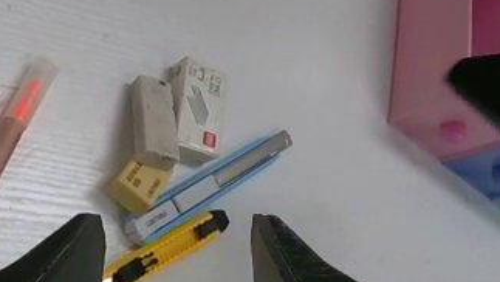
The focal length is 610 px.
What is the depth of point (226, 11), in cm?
40.4
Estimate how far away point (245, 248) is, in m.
0.357
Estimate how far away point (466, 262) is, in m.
0.498
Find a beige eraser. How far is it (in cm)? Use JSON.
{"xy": [138, 185], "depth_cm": 30.4}
